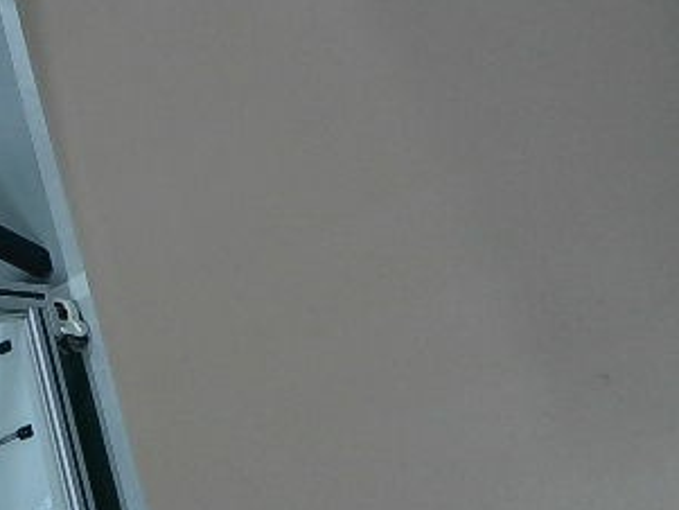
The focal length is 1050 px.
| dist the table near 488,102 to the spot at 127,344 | 24.3 centimetres |
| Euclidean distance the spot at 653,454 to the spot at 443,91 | 19.9 centimetres |
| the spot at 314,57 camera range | 58.2 centimetres |
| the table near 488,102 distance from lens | 53.2 centimetres |
